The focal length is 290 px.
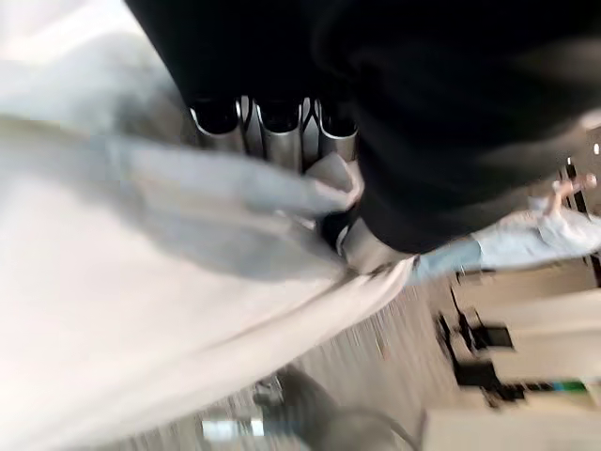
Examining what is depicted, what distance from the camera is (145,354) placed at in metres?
0.093

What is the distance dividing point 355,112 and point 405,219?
0.109ft

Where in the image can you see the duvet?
(324, 188)

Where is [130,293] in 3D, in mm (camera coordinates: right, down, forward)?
(-55, 16, 92)

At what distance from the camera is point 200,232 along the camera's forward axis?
0.103 meters

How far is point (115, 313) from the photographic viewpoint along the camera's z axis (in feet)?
0.292

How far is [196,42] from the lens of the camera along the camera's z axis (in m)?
0.065

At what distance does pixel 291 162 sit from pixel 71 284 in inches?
3.03

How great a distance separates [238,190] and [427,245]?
0.064m

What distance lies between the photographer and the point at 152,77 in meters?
0.108

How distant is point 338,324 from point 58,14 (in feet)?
0.540

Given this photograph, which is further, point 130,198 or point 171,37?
point 130,198

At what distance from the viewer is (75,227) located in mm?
91

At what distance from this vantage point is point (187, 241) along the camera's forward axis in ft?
0.333

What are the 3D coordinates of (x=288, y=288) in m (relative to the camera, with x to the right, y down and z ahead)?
(-0.007, 0.017, 0.109)

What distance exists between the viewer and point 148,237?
0.098 metres

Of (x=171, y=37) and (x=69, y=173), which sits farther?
(x=69, y=173)
